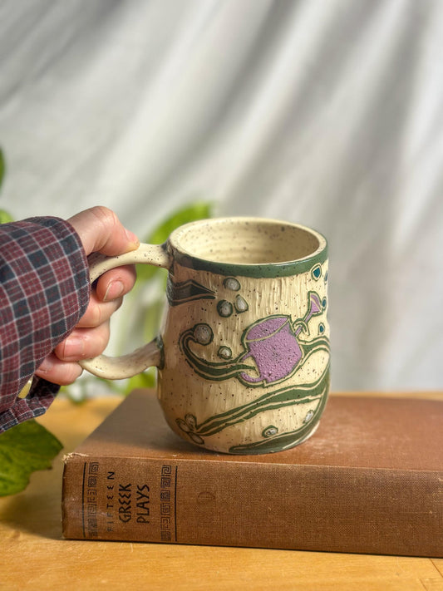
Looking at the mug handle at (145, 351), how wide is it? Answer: About 47 millimetres across.
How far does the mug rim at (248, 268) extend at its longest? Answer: I'd put the mug rim at (248, 268) at 78 millimetres.
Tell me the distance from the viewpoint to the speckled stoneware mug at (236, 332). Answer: The depth is 530 millimetres.
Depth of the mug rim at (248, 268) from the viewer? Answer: About 523 millimetres.
